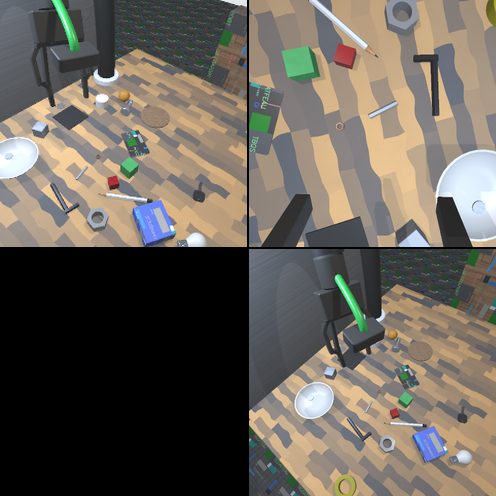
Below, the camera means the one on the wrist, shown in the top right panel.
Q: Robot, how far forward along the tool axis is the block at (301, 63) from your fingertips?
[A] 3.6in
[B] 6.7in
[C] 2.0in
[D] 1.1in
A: B
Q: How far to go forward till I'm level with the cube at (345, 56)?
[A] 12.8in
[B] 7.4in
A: B
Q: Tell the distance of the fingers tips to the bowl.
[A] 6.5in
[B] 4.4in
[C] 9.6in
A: C
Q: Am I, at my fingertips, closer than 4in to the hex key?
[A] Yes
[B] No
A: B
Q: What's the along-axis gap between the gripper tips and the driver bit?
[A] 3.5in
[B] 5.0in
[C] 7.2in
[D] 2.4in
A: C
